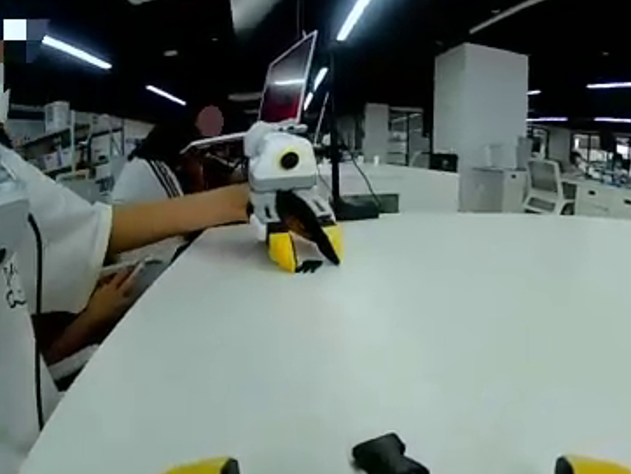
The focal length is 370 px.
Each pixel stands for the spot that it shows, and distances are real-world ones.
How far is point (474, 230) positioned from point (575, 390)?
49.6 centimetres

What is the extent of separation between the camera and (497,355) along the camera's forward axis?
21.0 cm

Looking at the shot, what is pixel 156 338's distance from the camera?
25.6cm

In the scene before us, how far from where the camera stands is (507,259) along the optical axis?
0.444 meters

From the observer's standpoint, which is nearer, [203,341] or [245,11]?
[203,341]

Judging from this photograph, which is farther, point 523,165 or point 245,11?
point 523,165

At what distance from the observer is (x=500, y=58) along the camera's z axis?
427.7cm

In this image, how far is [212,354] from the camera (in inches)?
9.09

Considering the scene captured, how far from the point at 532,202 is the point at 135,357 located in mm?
3766

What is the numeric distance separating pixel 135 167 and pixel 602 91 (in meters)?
6.084

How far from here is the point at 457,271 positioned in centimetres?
39.4

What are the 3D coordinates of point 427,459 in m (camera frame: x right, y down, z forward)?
(0.044, 0.092, 0.130)

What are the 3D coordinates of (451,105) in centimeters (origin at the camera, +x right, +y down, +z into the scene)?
(174.0, -186.7, 463.3)

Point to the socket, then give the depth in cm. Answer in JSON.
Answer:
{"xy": [390, 466], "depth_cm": 11.7}

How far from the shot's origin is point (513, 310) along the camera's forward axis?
0.933 ft

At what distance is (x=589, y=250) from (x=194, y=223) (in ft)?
2.082

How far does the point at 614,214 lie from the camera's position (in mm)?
2224

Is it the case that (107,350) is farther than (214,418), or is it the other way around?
(107,350)
